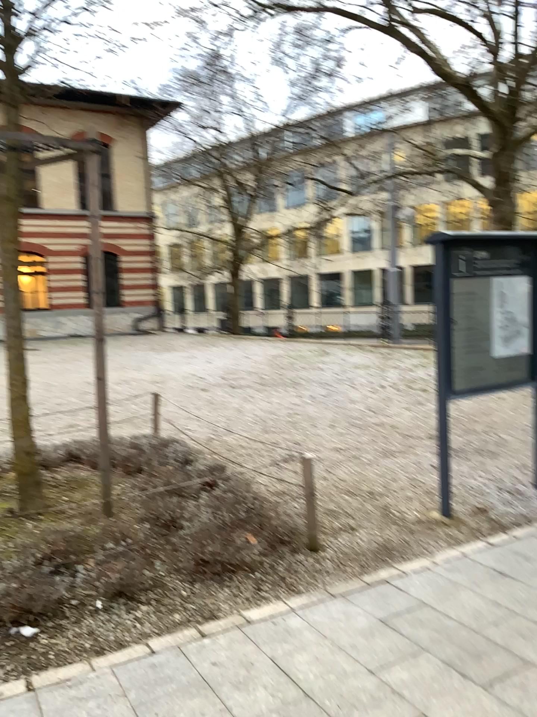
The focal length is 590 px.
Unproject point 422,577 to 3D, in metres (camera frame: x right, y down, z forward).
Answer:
(0.84, 1.23, 3.22)

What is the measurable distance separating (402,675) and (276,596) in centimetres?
86

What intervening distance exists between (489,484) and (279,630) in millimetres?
2608

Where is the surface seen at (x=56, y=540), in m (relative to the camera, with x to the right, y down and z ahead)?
(-1.21, 1.09, 3.39)

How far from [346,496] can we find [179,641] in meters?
2.24

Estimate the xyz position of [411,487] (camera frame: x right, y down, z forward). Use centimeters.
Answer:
(115, 109, 473)

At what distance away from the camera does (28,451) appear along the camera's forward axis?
4.08 meters

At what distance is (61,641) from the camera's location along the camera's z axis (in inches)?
105

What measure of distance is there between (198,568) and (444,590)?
1343 mm

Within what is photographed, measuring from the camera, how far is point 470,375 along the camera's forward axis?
4.21 metres

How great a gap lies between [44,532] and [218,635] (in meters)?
1.32

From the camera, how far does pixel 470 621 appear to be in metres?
2.76

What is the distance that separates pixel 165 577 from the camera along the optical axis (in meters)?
3.17

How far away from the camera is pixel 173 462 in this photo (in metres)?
4.72

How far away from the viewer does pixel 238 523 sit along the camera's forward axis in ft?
12.5

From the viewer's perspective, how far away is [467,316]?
4191 mm

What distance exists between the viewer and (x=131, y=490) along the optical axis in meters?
4.15
